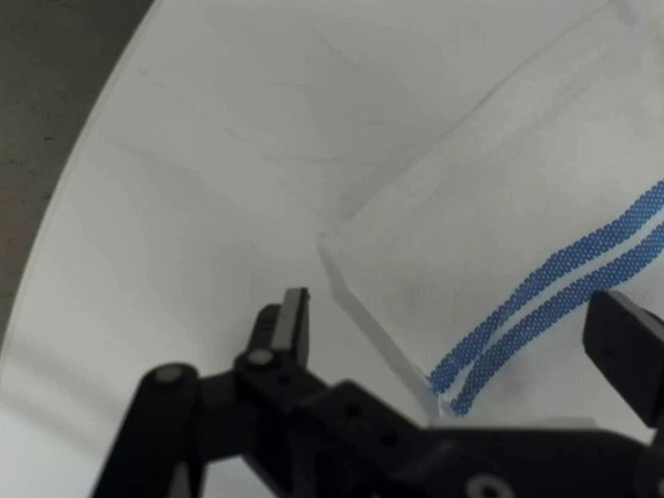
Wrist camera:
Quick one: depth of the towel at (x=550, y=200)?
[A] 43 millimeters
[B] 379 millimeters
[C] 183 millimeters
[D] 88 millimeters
[C]
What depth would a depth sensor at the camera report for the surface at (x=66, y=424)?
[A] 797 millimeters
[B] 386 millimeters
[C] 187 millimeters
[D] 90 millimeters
[C]
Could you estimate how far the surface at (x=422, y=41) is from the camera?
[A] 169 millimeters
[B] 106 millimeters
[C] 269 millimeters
[A]
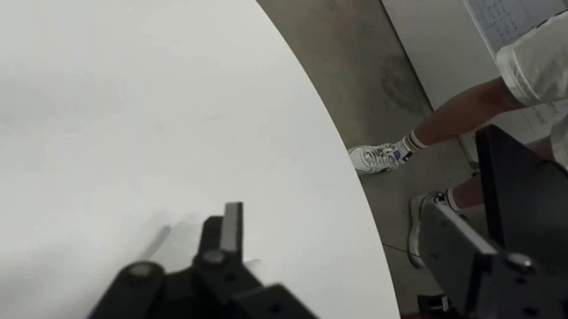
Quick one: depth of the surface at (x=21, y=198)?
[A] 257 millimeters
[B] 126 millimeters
[A]
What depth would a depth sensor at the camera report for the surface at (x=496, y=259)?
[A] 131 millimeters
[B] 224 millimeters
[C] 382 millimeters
[A]
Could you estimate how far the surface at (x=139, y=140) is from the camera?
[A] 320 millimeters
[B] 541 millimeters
[A]
